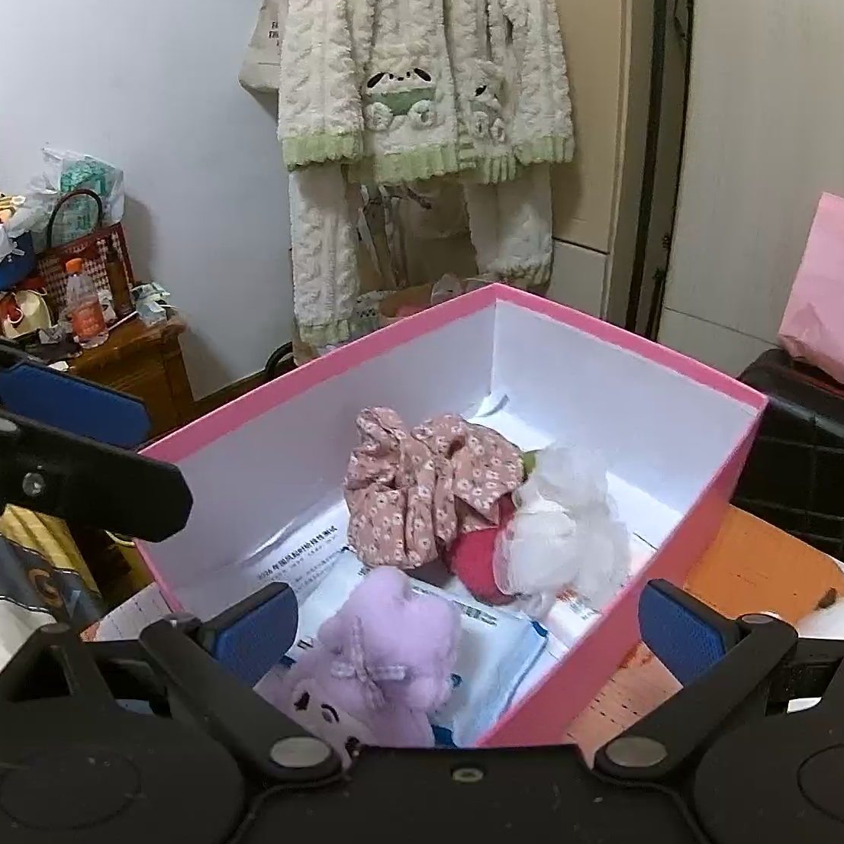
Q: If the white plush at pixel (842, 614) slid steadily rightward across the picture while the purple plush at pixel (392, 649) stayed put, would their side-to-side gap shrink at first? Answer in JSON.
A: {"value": "no"}
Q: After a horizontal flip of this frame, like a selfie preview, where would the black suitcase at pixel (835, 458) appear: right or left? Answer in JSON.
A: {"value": "left"}
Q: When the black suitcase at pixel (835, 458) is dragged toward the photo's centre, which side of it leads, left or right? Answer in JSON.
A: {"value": "left"}
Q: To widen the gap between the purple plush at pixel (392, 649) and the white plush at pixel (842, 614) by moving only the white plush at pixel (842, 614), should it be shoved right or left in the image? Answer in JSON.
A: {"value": "right"}
